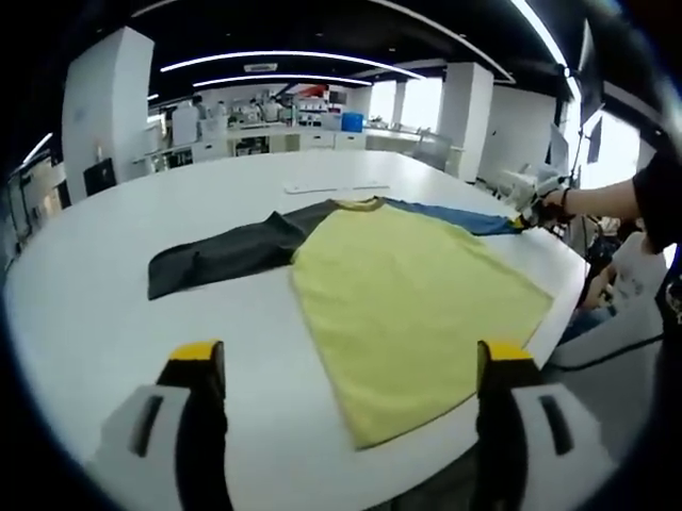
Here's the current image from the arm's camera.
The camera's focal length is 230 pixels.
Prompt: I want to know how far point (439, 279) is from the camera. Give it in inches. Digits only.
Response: 11.9

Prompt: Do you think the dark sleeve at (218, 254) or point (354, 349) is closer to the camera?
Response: point (354, 349)

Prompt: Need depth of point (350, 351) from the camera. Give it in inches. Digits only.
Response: 7.9

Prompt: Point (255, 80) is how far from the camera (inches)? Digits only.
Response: 172.5

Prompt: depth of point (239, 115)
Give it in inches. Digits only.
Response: 172.1

